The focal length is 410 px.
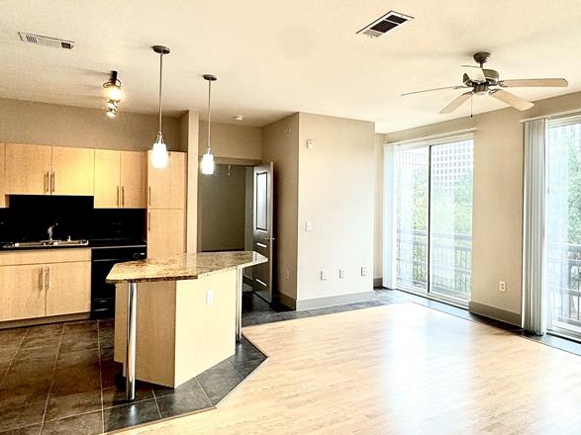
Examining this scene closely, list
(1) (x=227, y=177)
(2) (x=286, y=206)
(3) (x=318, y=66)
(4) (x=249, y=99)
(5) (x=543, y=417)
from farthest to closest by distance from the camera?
(1) (x=227, y=177) > (2) (x=286, y=206) > (4) (x=249, y=99) > (3) (x=318, y=66) > (5) (x=543, y=417)

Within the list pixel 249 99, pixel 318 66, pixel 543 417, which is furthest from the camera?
pixel 249 99

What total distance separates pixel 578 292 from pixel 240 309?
3.95m

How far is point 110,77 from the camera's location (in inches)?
174

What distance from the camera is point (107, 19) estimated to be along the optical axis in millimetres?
3012

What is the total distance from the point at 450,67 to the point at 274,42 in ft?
5.49

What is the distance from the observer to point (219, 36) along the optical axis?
10.6ft

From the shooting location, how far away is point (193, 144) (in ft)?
20.1

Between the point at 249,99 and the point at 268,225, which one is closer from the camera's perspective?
the point at 249,99

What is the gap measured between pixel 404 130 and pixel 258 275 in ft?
11.6

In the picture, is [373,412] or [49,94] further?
[49,94]

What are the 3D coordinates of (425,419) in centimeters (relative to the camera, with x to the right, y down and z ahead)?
(97, 143, 291)

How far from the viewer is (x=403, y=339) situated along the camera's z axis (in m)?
4.62

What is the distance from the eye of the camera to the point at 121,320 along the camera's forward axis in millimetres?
3881

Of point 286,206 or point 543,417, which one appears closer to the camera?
point 543,417

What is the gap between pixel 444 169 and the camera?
6404mm

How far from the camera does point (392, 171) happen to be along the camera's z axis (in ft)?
24.2

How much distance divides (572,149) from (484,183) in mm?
1182

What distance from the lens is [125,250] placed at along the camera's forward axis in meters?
5.80

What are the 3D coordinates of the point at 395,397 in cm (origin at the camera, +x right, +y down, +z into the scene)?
(85, 142, 326)

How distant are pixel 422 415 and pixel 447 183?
4.23 m

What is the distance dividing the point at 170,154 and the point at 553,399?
526cm

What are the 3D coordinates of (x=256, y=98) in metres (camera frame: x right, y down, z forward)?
(-0.38, -1.48, 5.10)
